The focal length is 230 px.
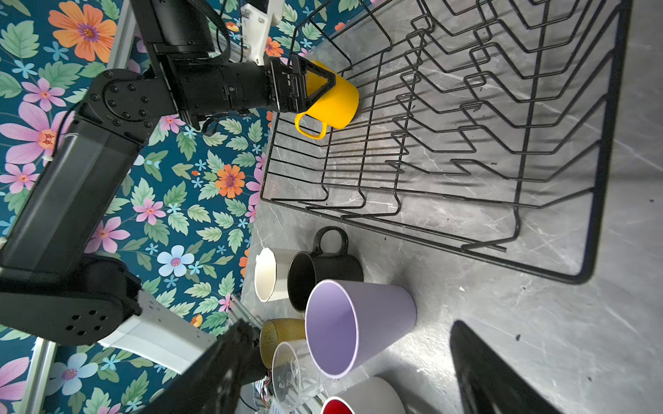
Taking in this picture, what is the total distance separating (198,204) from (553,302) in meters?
0.831

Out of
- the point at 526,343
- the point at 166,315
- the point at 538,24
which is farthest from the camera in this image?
the point at 166,315

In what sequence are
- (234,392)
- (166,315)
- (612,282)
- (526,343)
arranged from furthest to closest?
(166,315) → (526,343) → (612,282) → (234,392)

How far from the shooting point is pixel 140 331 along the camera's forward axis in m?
0.325

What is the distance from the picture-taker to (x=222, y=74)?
0.296 meters

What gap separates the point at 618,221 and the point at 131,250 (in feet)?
3.025

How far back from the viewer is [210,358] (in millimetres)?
72

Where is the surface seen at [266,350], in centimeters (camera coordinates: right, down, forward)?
(-15.0, 26.4, 43.2)

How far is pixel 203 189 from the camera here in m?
0.730

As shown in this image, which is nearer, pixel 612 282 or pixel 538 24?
pixel 612 282

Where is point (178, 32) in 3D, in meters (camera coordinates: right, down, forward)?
(-0.187, -0.174, 0.257)

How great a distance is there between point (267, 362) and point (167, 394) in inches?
17.65

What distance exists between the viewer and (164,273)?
0.672 m

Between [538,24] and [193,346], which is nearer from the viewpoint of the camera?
[538,24]

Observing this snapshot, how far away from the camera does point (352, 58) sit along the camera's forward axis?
506 millimetres

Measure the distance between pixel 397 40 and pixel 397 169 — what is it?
0.237 meters

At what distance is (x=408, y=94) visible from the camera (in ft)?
1.174

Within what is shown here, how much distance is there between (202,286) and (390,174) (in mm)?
709

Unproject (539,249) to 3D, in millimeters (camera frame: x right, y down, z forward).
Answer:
(189, 46, 229)

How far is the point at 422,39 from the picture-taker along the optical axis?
13.79 inches

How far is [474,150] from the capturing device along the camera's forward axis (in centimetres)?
28.1

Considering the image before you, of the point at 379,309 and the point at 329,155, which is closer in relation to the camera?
the point at 379,309

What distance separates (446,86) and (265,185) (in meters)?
0.568
